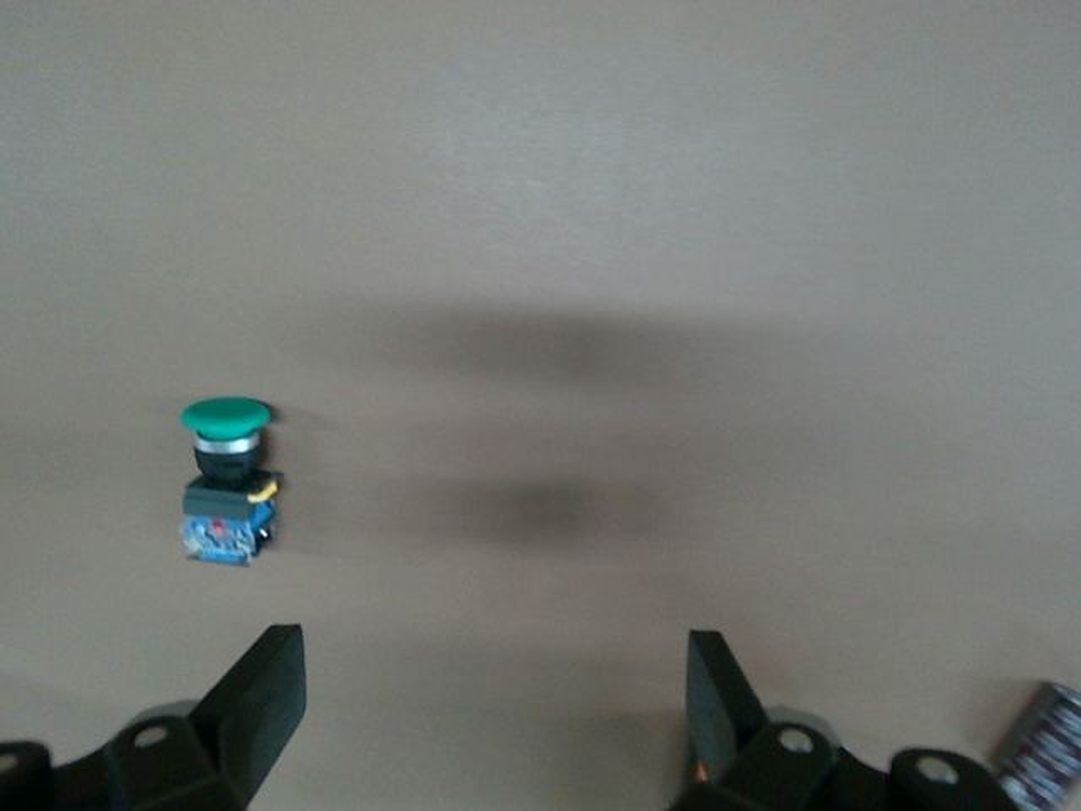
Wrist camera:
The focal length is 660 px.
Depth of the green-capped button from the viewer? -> Maybe 30.4 cm.
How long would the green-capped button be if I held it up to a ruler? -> 3.9 cm end to end.
